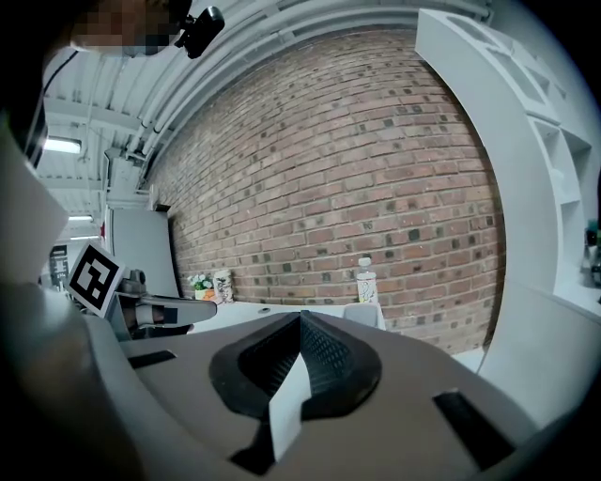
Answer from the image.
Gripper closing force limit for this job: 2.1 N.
### If I'm looking through this camera, how far away is the spot at pixel column 432, row 217?
409 millimetres

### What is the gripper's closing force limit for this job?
The gripper's closing force limit is 2.1 N.

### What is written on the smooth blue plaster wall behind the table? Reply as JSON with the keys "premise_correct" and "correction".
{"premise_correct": false, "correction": "The wall behind the table is reddish-brown brick, not smooth blue plaster."}

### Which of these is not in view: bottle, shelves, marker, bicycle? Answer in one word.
Bicycle

### So how far away from us is the container @ column 365, row 316 in this picture?
322 millimetres

### What distance separates the spot at pixel column 233, row 261 from the camera?
763 millimetres

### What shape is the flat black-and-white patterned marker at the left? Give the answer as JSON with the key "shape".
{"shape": "square"}

